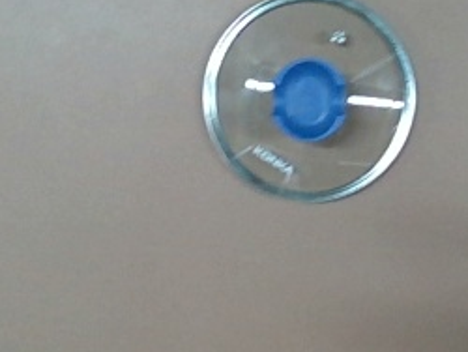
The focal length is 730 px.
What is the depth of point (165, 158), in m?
0.611
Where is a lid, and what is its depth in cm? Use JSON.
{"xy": [307, 92], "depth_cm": 54.7}
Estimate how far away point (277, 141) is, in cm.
60.7
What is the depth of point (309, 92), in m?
0.547
